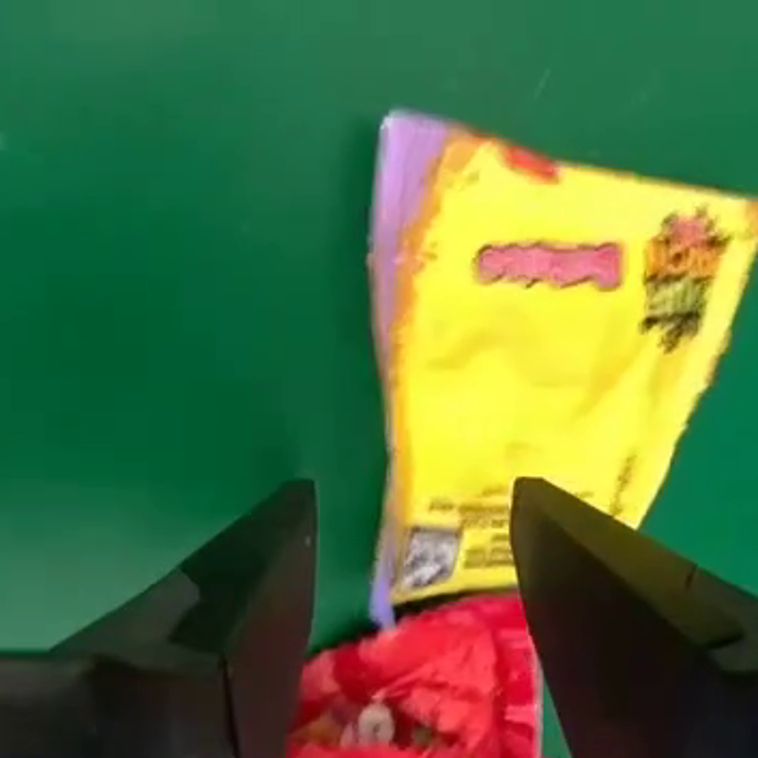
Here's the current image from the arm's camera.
I need the distance between the fingertips and the yellow candy packet at <559, 376>. Use cm. Tell me briefly.
Looks like 3.2 cm.

Tell the distance of the fingers tips to the red candy packet at <417, 698>. Use cm. Tell me briefly.
Close to 4.1 cm.

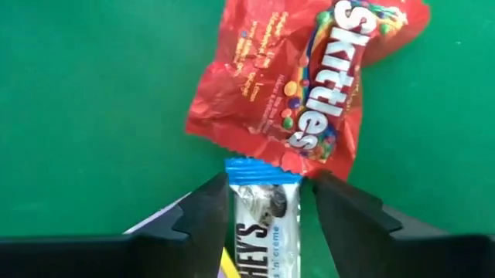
I need the distance between the fingertips and the red candy packet at <309, 86>. Use cm. Tell me briefly.
Looks like 4.3 cm.

Tell the distance of the fingers tips to the blue-white candy packet at <263, 225>. Use cm. Tell me briefly.
Close to 1.9 cm.

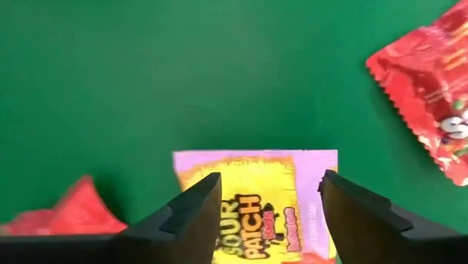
I need the distance between the fingertips and the red packet at <442, 101>. Use cm. Tell me briefly.
Looks like 8.6 cm.

Tell the distance of the fingers tips to the yellow Sour Patch packet at <258, 208>. Use cm. Tell me briefly.
Close to 2.5 cm.

